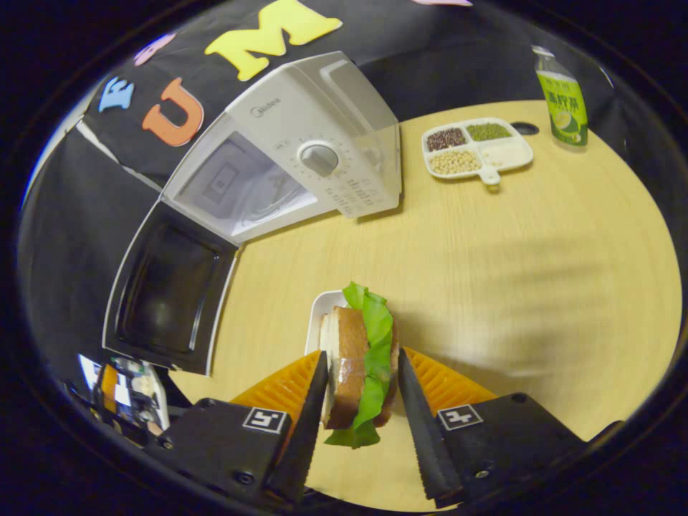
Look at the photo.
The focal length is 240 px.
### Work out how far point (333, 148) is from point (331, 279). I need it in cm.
~18.1 centimeters.

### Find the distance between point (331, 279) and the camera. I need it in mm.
~297 millimeters.

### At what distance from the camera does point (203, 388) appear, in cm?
~35.1 centimeters.

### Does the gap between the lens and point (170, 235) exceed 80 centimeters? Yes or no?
No.

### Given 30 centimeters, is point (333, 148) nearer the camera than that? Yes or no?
Yes.

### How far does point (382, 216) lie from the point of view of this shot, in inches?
~11.9 inches.

